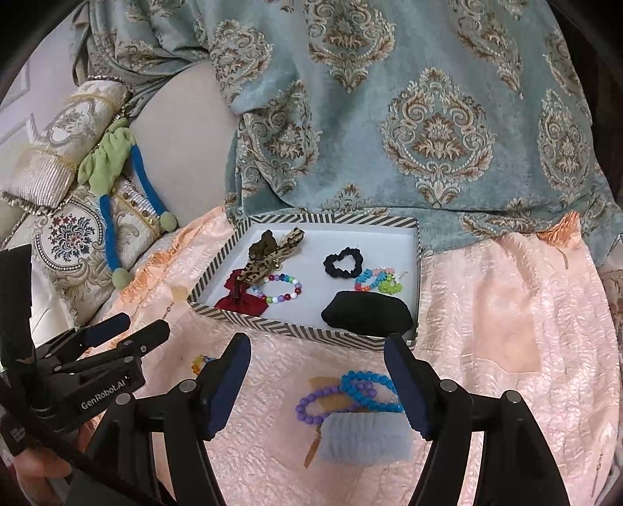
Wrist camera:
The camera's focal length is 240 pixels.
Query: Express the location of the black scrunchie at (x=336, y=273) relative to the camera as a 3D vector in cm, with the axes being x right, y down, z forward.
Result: (3.3, -0.5, 35.4)
